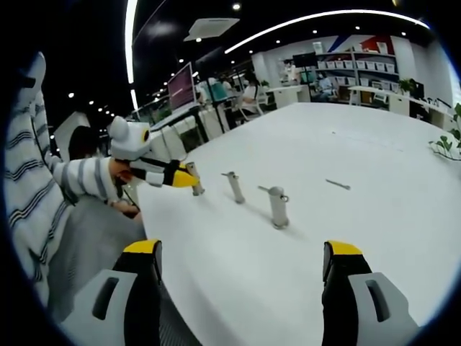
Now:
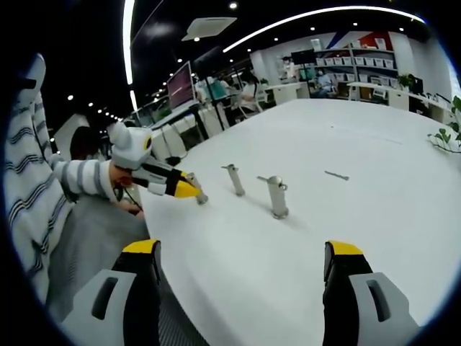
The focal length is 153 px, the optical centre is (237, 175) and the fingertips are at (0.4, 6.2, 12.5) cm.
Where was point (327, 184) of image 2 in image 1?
[328, 193]
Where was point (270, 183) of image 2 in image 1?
[271, 194]
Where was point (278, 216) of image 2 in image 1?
[278, 226]
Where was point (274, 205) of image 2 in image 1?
[274, 215]
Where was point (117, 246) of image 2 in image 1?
[116, 250]
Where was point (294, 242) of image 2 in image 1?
[294, 252]
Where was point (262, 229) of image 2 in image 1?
[262, 239]
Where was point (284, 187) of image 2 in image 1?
[286, 198]
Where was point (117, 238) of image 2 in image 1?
[115, 242]
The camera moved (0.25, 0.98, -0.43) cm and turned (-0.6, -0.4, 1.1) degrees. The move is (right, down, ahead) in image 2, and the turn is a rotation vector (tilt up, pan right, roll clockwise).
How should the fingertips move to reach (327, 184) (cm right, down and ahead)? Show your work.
In image 1: (328, 193)
Lens distortion: too large to triangulate
Estimated depth ≈ 23.4 cm
Right of the camera ≈ 15.6 cm
Down from the camera ≈ 1.5 cm
From the fingertips = (right, down, depth) - fingertips = (15.6, 1.5, 23.4) - (0.4, 6.2, 12.5) = (15.2, -4.7, 10.9) cm
Between the fingers? no
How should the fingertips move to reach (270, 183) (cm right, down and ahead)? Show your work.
In image 1: (271, 194)
Lens distortion: small
With the camera's turn undone = (271, 194) rotated by (0.6, 0.4, -1.1) degrees = (272, 192)
Shift in y = 192 - 183 = 9 px, too small to triangulate
Estimated depth ≈ 18.8 cm
Right of the camera = (x - centre x) · depth / focal length = (270 - 237) · 18.8 / 153 = 4.1 cm
Down from the camera = (y - centre y) · depth / focal length = (183 - 175) · 18.8 / 153 = 1.0 cm
From the fingertips = (right, down, depth) - fingertips = (4.1, 1.0, 18.8) - (0.4, 6.2, 12.5) = (3.7, -5.2, 6.3) cm
Between the fingers? no
